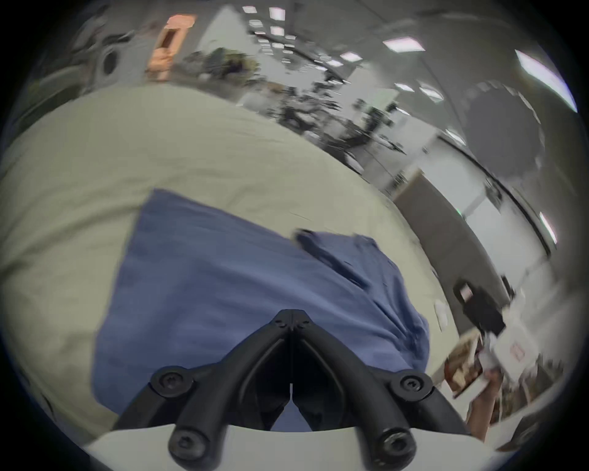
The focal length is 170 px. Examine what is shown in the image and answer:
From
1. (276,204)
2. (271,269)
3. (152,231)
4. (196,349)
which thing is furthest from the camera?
(276,204)

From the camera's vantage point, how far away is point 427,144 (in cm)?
204.1

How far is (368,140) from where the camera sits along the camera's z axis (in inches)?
91.56

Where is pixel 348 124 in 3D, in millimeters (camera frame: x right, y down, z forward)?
(1184, -2467, 3196)

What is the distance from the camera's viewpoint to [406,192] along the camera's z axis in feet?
3.939

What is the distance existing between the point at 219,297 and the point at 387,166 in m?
3.478

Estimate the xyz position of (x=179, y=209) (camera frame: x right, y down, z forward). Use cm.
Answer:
(-13.8, -3.2, 17.8)

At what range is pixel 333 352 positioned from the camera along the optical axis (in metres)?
0.064

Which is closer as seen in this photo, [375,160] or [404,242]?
[404,242]

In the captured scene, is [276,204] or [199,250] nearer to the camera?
[199,250]

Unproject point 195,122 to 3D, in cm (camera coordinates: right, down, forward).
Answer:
(-24.2, -27.8, 32.2)

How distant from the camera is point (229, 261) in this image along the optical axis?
0.582 feet

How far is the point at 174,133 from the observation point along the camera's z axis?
0.837 ft

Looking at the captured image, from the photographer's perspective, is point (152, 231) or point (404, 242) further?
point (404, 242)

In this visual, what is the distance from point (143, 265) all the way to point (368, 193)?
0.978m

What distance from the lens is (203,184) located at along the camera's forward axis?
0.742ft

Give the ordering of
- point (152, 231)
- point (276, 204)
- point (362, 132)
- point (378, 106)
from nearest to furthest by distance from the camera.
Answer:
1. point (152, 231)
2. point (276, 204)
3. point (362, 132)
4. point (378, 106)

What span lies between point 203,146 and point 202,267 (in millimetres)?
259

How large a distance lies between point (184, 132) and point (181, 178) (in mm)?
163

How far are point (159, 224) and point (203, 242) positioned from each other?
55 millimetres

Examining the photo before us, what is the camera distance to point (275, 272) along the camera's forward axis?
0.661 ft

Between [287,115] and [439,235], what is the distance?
380.9cm

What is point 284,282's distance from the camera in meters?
0.196
